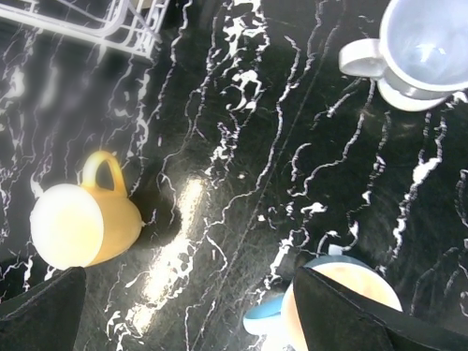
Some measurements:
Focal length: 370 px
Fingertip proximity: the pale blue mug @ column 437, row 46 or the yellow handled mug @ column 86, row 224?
the yellow handled mug

